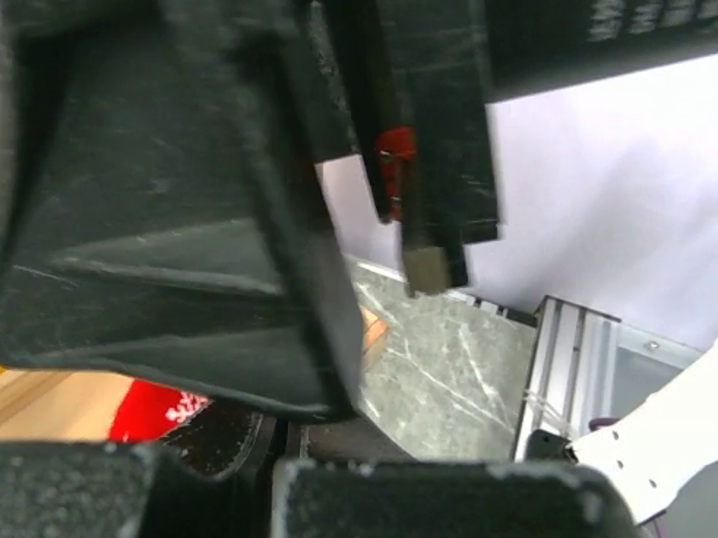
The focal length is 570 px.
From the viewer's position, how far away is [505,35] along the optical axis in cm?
7.6

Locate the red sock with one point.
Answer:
(154,408)

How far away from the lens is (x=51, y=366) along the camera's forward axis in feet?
0.34

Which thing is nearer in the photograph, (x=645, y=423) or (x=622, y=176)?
(x=645, y=423)

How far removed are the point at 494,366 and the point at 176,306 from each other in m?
0.62

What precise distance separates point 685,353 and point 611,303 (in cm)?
10.2

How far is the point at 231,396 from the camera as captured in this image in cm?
9.0

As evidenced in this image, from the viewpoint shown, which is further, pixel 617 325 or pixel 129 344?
pixel 617 325

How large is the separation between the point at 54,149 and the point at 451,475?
0.07 metres

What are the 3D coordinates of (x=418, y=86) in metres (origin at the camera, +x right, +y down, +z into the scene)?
(0.007, -0.021, 0.069)

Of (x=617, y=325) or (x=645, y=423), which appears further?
(x=617, y=325)

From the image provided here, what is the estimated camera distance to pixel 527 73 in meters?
0.08

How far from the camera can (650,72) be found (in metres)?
0.52

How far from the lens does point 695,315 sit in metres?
0.68

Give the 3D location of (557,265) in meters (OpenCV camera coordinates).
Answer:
(0.237, -0.004, 0.701)

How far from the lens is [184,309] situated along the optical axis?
8.9 centimetres

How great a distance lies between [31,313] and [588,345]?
0.69 m

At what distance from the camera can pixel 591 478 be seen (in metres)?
0.03
